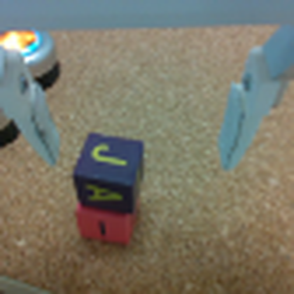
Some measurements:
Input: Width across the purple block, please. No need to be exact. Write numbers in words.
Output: Four centimetres.
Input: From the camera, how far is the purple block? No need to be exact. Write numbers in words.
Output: Twenty-one centimetres.
